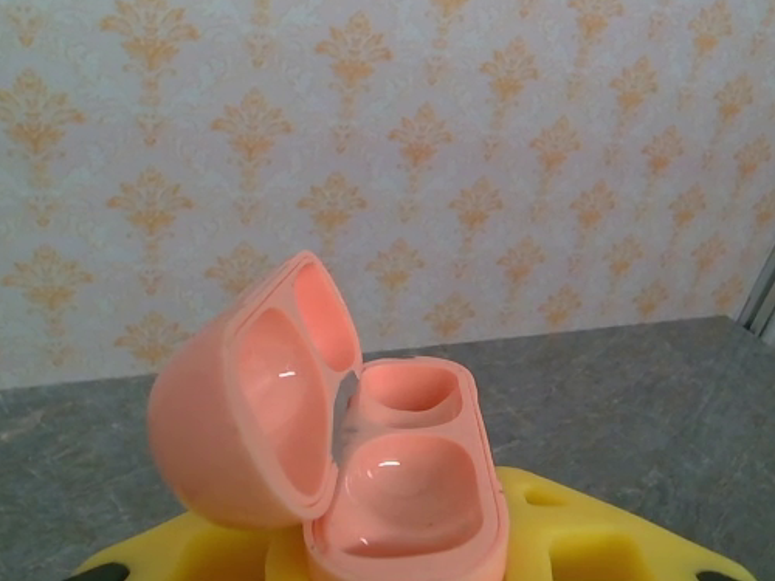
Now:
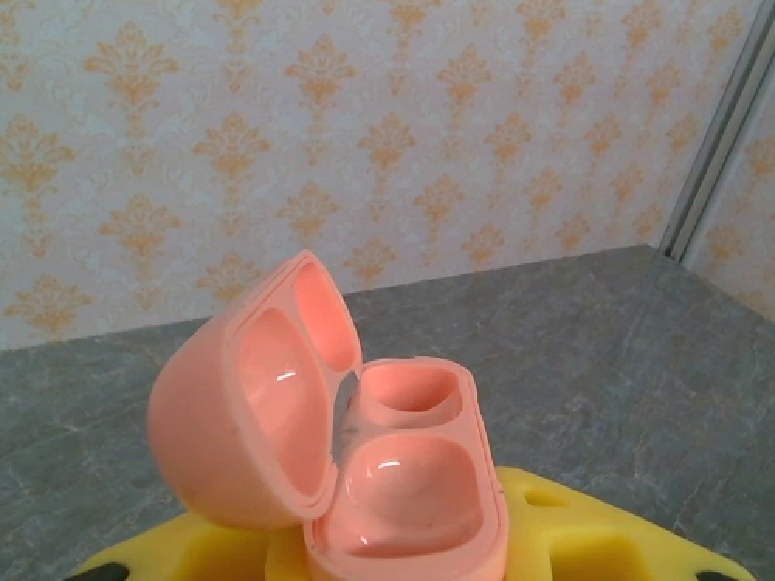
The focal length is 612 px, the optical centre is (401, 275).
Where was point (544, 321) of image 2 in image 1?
[620, 389]
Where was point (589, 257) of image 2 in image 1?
[666, 326]
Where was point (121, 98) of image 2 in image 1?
[239, 155]
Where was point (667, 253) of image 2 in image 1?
[746, 326]
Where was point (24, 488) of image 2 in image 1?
[122, 514]
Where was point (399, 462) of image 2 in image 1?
moved
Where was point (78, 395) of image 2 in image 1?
hidden
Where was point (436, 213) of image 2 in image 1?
[516, 273]
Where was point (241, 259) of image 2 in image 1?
hidden
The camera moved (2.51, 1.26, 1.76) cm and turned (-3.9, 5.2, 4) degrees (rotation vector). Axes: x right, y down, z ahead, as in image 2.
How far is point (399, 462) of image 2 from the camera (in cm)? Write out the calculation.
In image 1: it moved, so can't triangulate
Depth by eye ≈ 7.2 cm
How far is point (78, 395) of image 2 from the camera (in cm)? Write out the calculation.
In image 1: hidden, so can't triangulate
Depth by eye ≈ 44.9 cm
